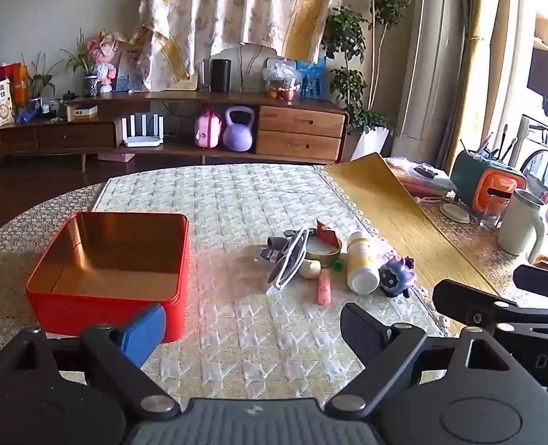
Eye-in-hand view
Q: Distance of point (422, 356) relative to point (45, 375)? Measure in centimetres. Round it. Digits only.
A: 10
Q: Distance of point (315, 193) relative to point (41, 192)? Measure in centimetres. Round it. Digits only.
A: 163
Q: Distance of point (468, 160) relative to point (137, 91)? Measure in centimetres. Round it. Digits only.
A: 182
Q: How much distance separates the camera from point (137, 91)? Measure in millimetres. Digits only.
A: 1769
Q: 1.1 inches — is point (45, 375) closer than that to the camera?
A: No.
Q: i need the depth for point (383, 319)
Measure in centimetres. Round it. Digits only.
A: 39
